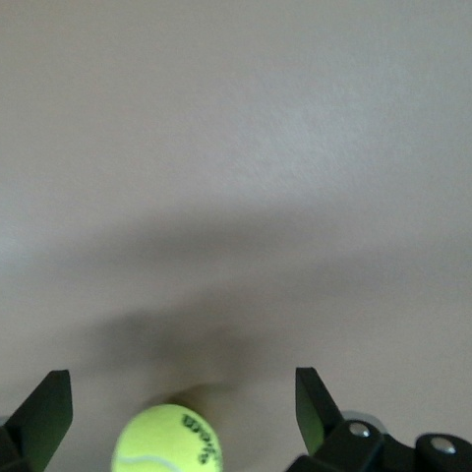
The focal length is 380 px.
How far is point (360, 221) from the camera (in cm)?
23.9
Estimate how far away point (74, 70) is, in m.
0.247
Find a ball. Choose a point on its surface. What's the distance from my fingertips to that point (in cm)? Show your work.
Where the fingertips would meet: pixel (183, 376), depth: about 16.4 cm
Ball: pixel (168, 442), depth: about 22.4 cm
Forward = object depth - fingertip depth = 22.4 - 16.4 = 6.0 cm
Right of the fingertips: about -1.3 cm
Down from the fingertips: about 6.2 cm
Straight-line distance = sqrt(forward^2 + right^2 + down^2) = sqrt(6.0^2 + (-1.3)^2 + 6.2^2) = 8.7 cm
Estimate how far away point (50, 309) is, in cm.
27.2
